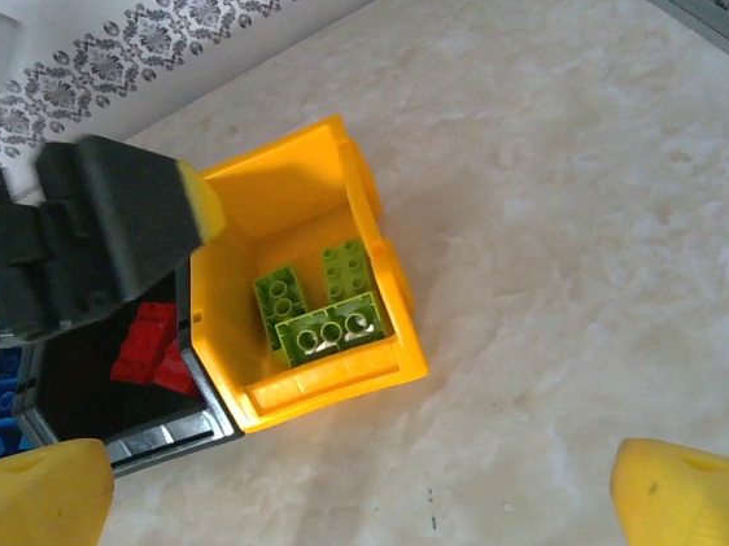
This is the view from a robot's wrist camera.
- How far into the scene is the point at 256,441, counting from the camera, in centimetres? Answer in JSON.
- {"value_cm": 33.6}
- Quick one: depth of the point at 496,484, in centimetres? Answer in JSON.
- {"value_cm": 27.7}
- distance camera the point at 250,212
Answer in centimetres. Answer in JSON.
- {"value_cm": 39.4}
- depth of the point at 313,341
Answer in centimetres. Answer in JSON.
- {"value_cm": 31.8}
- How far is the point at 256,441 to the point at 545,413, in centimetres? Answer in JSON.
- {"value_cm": 18.3}
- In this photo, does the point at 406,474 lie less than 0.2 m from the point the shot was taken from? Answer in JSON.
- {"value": false}
